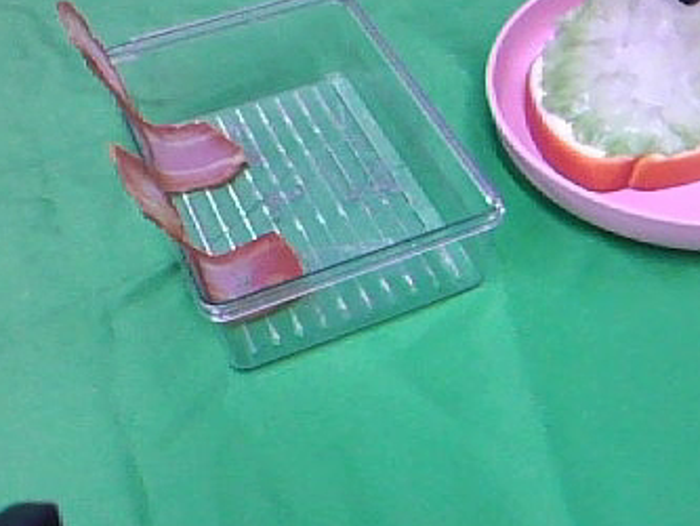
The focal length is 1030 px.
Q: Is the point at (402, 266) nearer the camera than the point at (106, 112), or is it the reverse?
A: the point at (402, 266)
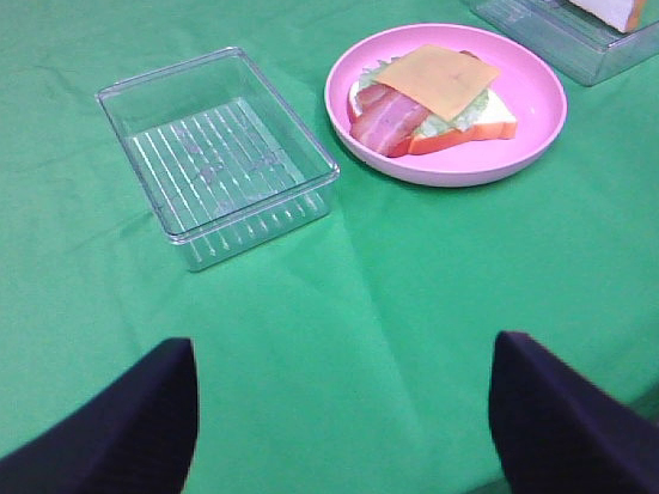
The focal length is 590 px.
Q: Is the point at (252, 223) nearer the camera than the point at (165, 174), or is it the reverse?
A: the point at (252, 223)
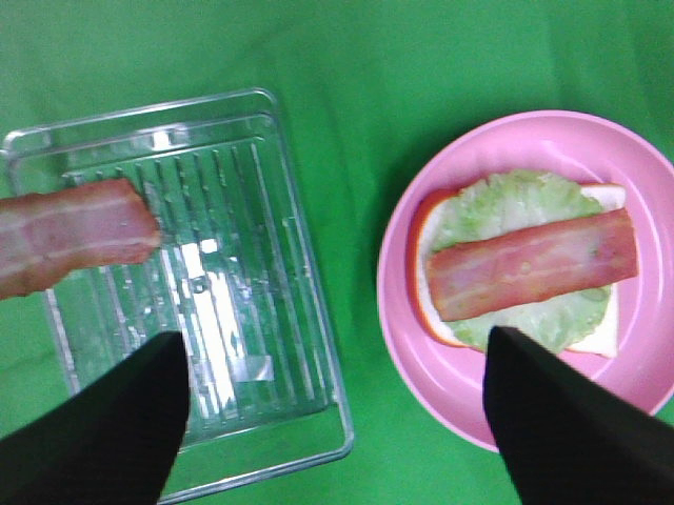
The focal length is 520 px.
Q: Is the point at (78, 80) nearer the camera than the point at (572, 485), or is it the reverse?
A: the point at (572, 485)
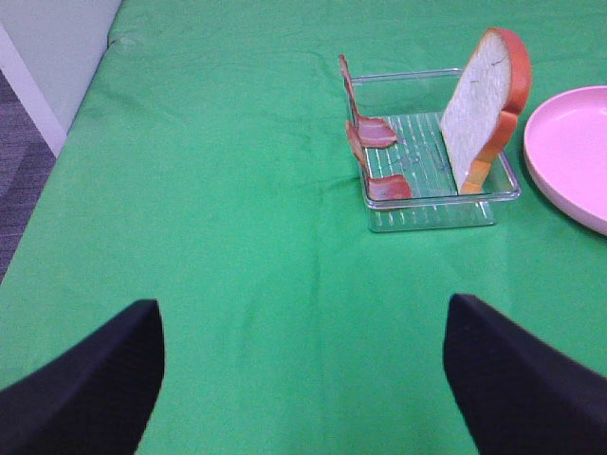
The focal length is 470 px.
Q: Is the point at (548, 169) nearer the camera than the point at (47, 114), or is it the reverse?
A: the point at (548, 169)
